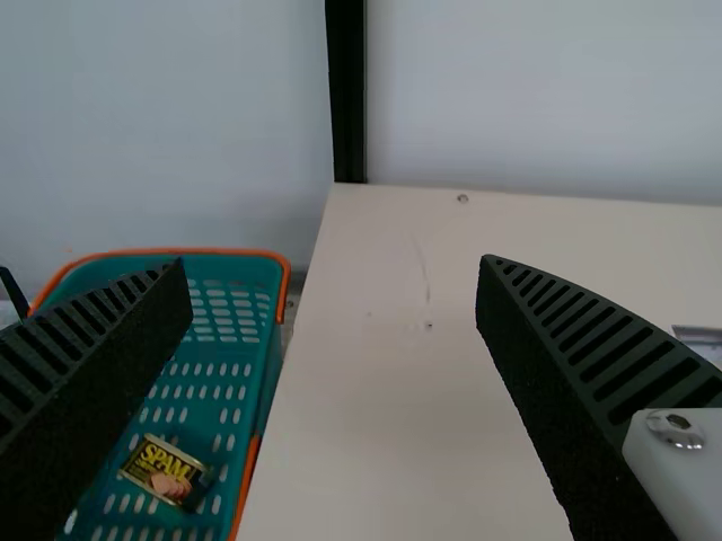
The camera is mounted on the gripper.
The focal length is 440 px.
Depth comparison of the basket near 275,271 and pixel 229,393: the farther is pixel 229,393.
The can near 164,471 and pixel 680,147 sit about 729 millimetres from each other.
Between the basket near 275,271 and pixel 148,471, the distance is 266 millimetres.
